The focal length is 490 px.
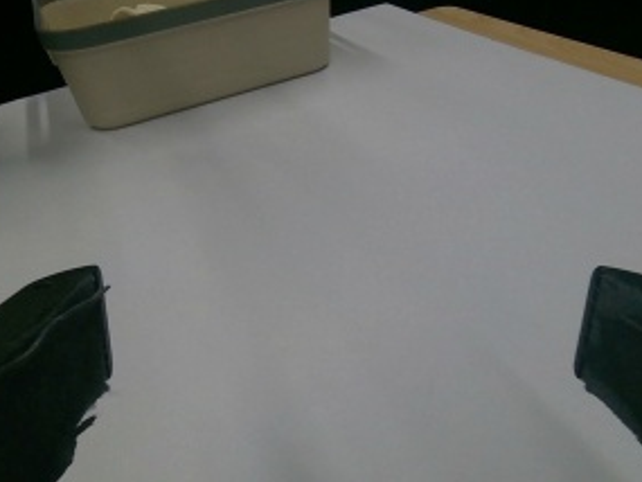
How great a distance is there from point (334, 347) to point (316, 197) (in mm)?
125

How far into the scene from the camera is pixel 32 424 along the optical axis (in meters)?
0.061

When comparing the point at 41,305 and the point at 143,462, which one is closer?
the point at 41,305

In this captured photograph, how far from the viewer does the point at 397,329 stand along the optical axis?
0.235m

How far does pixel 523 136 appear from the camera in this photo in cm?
36.3

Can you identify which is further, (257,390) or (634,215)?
(634,215)

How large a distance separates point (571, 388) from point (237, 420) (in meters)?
0.139

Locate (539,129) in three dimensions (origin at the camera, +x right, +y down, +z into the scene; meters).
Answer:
(0.161, -0.082, 0.369)

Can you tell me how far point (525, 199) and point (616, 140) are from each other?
10.1 centimetres

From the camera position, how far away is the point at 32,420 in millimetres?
61

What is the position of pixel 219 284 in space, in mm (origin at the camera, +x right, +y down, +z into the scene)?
(-56, 24, 268)

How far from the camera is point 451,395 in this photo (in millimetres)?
206

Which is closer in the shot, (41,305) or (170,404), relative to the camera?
(41,305)

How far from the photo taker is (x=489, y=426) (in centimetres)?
19.4

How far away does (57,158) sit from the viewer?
0.399 metres

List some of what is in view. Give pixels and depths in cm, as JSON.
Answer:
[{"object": "bin", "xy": [185, 48], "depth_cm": 41.5}]

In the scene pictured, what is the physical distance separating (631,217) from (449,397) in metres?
0.166

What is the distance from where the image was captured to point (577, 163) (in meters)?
0.330
